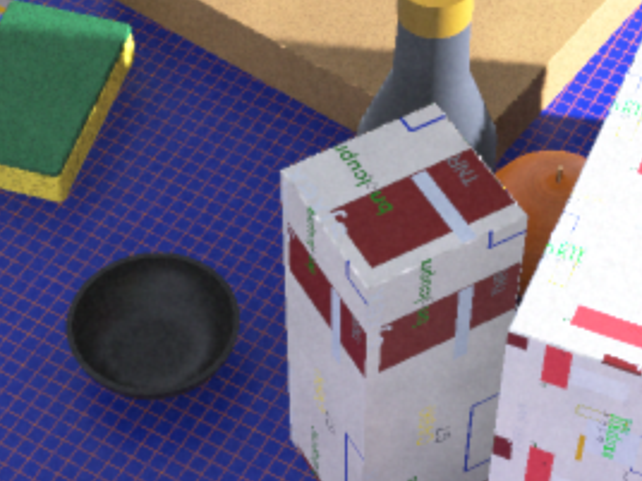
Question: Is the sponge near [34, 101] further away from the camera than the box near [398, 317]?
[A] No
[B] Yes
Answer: [B]

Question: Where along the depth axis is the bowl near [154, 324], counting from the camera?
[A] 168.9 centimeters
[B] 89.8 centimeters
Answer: [B]

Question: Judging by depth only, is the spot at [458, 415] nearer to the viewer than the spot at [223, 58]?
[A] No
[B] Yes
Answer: [B]

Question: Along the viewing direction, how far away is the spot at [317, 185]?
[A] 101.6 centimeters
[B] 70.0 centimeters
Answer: [B]

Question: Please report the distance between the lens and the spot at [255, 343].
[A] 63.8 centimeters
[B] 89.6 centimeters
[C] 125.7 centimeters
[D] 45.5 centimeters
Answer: [B]

